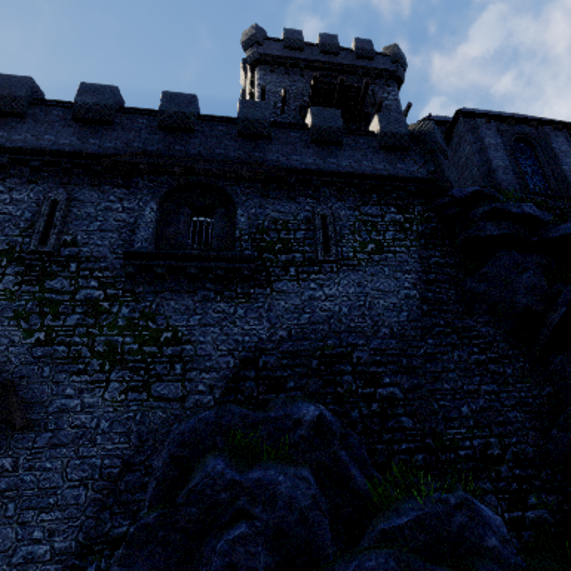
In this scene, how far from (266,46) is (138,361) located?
84.2ft

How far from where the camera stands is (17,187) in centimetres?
1793

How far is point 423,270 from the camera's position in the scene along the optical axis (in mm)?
17412

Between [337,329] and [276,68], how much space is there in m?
22.9

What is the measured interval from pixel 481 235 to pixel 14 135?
1750cm

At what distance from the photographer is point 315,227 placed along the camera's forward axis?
18.0 m

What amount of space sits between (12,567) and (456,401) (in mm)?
12022

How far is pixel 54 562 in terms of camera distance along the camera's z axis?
40.2 feet

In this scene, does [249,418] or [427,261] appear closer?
[249,418]

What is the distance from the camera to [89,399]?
1427 centimetres

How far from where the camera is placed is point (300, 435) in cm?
1139

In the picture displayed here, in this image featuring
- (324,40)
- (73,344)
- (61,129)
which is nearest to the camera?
(73,344)

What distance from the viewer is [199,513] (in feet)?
31.6

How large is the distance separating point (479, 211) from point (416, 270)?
3474 millimetres

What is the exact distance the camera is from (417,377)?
14.8 meters

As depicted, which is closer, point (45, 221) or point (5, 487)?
point (5, 487)

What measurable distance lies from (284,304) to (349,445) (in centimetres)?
559

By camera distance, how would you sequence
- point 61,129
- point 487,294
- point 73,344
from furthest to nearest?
point 61,129
point 487,294
point 73,344

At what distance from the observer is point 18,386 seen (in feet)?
47.1

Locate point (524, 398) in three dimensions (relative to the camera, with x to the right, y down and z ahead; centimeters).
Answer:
(765, 358, 1423)

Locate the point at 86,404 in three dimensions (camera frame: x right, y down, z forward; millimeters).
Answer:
(-5334, 3247, 14207)

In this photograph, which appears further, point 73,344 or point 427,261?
point 427,261

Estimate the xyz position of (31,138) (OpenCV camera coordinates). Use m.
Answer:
(-8.94, -5.36, 18.64)
